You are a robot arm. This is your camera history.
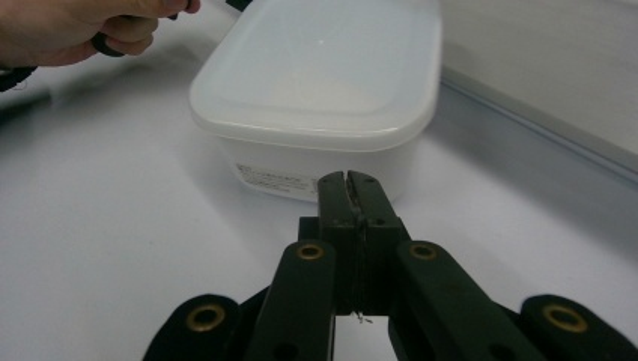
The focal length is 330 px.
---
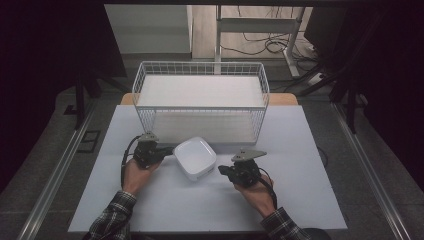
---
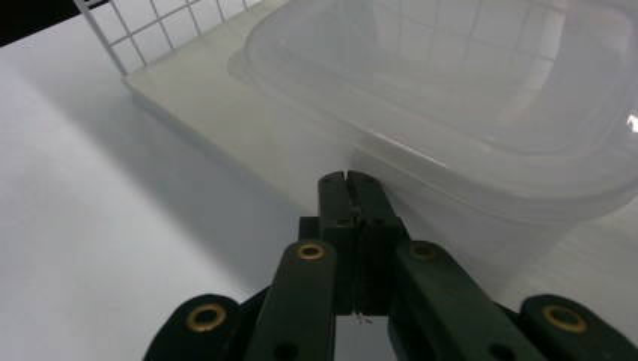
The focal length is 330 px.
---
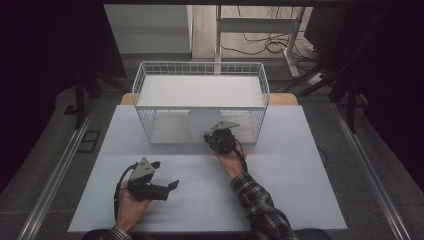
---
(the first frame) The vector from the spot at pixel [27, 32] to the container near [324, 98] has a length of 0.22 metres.
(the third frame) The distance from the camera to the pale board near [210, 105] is 0.20 metres.
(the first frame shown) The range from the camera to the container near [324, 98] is 0.14 metres.
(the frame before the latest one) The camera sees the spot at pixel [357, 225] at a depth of 0.08 metres.
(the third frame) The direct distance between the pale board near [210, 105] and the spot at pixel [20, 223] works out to 0.12 metres.
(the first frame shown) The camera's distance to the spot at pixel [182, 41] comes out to 0.30 metres.
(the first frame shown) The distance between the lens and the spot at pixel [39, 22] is 0.21 metres.
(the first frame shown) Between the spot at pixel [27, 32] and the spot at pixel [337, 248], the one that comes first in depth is the spot at pixel [337, 248].
